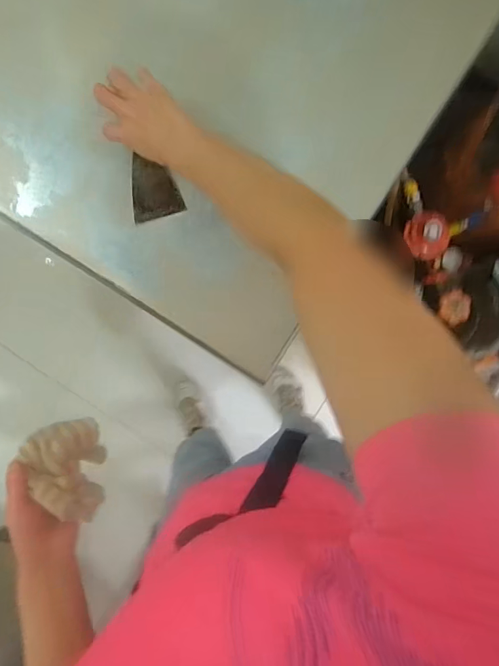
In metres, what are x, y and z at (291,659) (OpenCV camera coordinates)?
(0.018, 0.142, 0.177)

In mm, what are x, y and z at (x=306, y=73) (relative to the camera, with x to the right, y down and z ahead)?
(81, -366, 573)

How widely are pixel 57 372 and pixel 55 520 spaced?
1.075 meters

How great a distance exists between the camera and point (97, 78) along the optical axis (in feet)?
1.784

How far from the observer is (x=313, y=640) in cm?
17.5

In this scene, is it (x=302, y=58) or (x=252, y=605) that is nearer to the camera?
(x=252, y=605)

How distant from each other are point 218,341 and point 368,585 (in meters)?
0.447

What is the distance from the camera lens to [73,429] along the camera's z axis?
0.510 metres

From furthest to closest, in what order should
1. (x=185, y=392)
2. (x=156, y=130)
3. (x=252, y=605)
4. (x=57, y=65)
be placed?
(x=185, y=392) → (x=57, y=65) → (x=156, y=130) → (x=252, y=605)

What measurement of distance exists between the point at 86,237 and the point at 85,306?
90.3 cm

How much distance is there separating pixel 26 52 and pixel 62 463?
21.01 inches

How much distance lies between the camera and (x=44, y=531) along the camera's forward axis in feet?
1.428

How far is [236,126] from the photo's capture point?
0.617 meters

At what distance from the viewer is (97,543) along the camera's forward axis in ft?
3.548

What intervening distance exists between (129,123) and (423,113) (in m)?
0.375

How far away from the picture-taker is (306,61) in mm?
568

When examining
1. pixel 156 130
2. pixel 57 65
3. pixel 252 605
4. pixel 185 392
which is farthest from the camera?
pixel 185 392

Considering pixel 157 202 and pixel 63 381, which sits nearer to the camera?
pixel 157 202

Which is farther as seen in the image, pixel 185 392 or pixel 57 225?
pixel 185 392

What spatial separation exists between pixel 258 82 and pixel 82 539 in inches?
45.27

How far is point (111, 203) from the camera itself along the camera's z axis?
0.551 meters

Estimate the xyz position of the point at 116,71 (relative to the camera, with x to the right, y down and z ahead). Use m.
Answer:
(-0.158, -0.310, 0.483)

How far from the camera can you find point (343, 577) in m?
0.177
